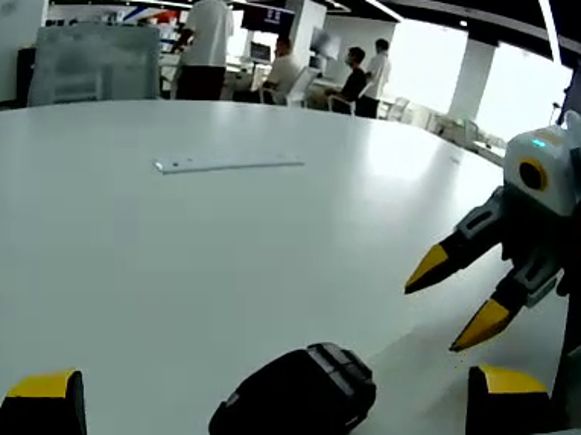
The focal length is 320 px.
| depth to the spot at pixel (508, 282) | 20 cm. |
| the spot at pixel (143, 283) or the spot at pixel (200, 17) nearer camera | The spot at pixel (143, 283). |
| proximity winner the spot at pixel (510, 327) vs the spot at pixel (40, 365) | The spot at pixel (40, 365). |
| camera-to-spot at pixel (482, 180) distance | 83 cm. |
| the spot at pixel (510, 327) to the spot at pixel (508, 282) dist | 14 cm. |
